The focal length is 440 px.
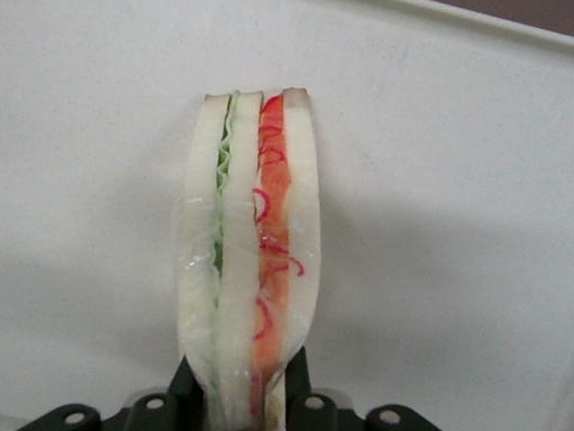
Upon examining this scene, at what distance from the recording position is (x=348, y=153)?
0.206 meters

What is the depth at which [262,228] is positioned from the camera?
14.0 centimetres

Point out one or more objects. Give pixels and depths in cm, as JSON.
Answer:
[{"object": "sandwich", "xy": [248, 256], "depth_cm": 13.6}, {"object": "tray", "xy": [459, 176], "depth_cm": 20.9}]

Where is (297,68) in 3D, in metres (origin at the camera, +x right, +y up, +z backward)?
(0.005, 0.066, -0.198)

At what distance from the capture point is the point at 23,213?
0.212 m

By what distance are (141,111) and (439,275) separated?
0.163 meters

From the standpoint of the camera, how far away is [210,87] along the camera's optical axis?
7.86 inches

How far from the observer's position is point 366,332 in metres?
0.226

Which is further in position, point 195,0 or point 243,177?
point 195,0

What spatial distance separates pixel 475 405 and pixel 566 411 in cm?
4.9

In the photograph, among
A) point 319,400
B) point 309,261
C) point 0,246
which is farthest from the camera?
point 0,246

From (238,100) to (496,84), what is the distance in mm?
116

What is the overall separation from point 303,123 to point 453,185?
0.085 m

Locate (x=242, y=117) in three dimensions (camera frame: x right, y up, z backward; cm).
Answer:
(-1.7, 3.8, -17.0)

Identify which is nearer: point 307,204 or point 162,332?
point 307,204

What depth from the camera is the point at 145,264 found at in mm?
218

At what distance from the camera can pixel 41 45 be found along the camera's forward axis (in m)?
0.196

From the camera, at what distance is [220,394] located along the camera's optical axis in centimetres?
12.8
